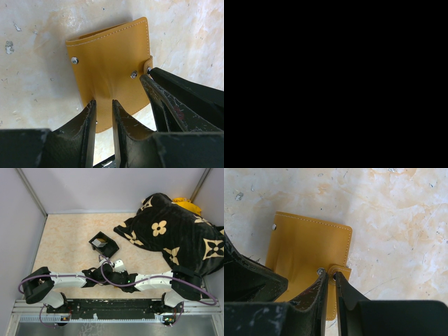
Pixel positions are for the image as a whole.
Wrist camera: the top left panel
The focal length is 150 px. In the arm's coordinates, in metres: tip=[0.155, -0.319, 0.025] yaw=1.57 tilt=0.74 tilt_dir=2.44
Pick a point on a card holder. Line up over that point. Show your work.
Card holder: pixel (110, 59)
Going straight down, the gripper lands at: (103, 103)
Gap right in the picture ≈ 0.005 m
Gap up in the picture ≈ 0.043 m
Picture right, in the arm's axes = (cos(yaw), sin(yaw)) = (cos(1.57), sin(1.57)) = (0.001, 1.000)
Picture up, in the arm's axes = (-sin(yaw), cos(yaw)) = (-1.000, 0.001)
Move = gap right · picture right + gap up · picture up = 0.005 · (0.001, 1.000) + 0.043 · (-1.000, 0.001) = (-0.043, 0.005) m
New position = tip + move = (0.155, -0.319) + (-0.043, 0.005) = (0.112, -0.314) m
Distance to move = √((-0.043)² + 0.005²) = 0.043 m
Lined up before the move (within 0.02 m)? 0.043 ≥ 0.02, so no
